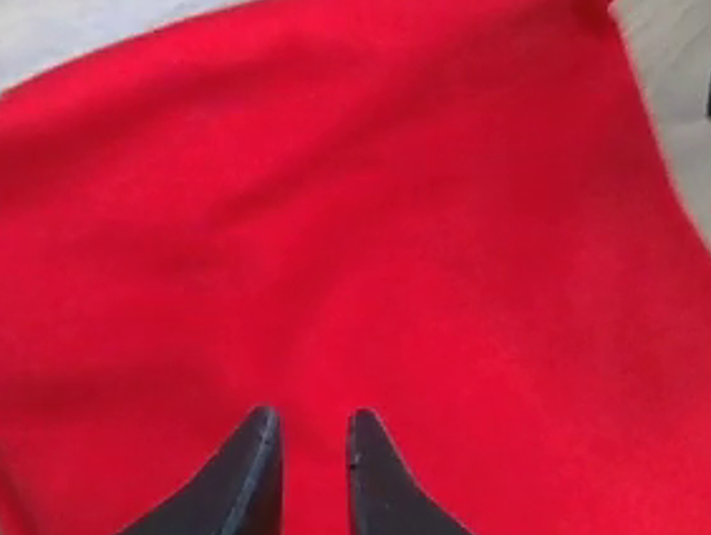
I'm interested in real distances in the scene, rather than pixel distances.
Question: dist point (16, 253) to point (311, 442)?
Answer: ~7.6 cm.

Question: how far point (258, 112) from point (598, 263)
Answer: ~10.4 cm.

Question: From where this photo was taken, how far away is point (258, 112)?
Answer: ~22.2 cm.

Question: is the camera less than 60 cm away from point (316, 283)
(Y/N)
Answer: Y.

